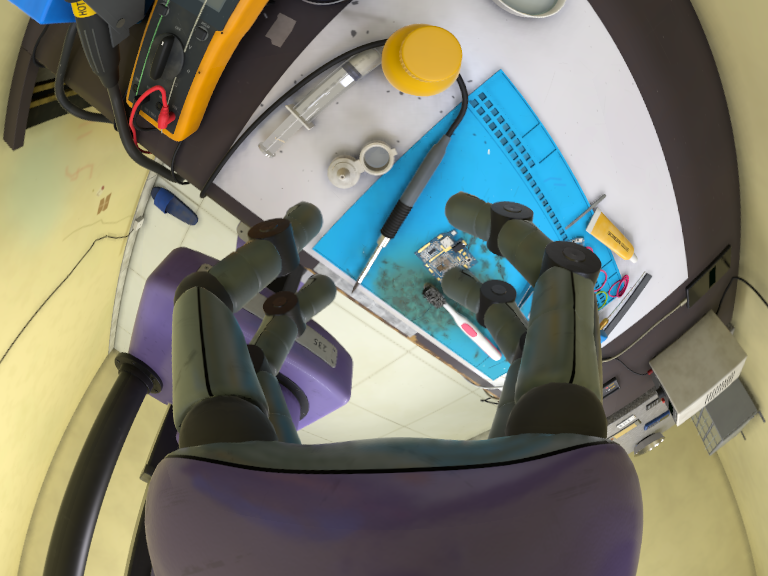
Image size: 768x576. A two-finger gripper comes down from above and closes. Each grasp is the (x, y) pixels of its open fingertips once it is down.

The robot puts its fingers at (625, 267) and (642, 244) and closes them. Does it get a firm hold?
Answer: No

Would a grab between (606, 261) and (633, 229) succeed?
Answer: Yes

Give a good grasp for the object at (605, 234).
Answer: [[603, 253], [624, 223]]

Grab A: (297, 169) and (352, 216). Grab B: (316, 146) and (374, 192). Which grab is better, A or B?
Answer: B

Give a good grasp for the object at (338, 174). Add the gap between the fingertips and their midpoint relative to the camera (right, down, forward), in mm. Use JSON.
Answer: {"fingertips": [[321, 184], [403, 140]], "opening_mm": 87, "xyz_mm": [-21, -114, 263]}

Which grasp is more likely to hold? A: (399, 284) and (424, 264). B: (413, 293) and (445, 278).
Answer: B

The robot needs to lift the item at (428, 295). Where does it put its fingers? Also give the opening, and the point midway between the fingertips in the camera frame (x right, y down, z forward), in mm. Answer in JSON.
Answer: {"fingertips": [[420, 301], [445, 282]], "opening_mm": 38, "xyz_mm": [57, 5, 355]}

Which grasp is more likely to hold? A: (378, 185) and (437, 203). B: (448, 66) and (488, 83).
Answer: A

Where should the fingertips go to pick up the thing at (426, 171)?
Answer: [[389, 188], [425, 203]]

